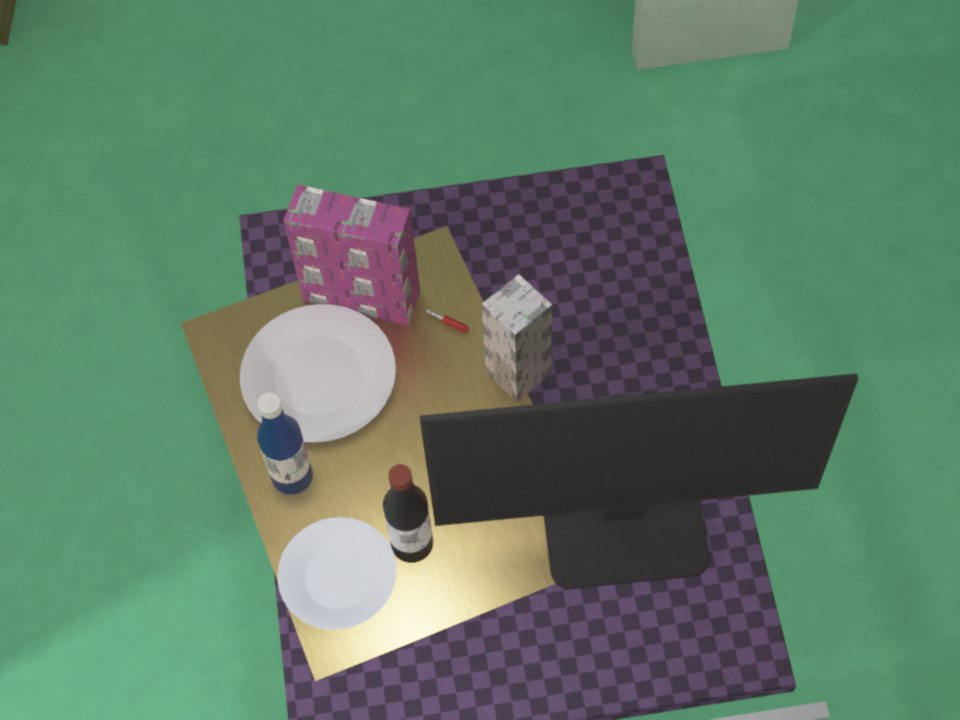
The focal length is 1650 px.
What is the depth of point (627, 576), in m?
2.263
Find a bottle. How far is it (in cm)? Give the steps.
Location: (407, 517)
Opposite edges: (385, 516), (428, 510)
Span in the image = sqrt((428 - 385)^2 + (516 - 510)^2) = 43 px
Actual span: about 5.8 cm
Distance from the camera = focal length * actual span / span in the image = 1650 * 5.8 / 43 = 222.6 cm
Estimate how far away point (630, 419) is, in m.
2.000
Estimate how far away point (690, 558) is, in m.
2.273
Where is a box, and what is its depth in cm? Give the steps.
Location: (353, 253)
Opposite edges: (288, 240), (417, 269)
Span in the image = sqrt((417 - 288)^2 + (269 - 240)^2) = 132 px
Actual span: about 19.2 cm
Distance from the camera = focal length * actual span / span in the image = 1650 * 19.2 / 132 = 240.0 cm
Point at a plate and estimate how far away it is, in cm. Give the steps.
Location: (337, 573)
Opposite edges: (295, 615), (378, 532)
Span in the image = sqrt((378 - 295)^2 + (615 - 532)^2) = 117 px
Actual span: about 16.2 cm
Distance from the camera = focal length * actual span / span in the image = 1650 * 16.2 / 117 = 228.5 cm
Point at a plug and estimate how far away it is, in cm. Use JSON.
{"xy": [449, 321], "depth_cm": 246.1}
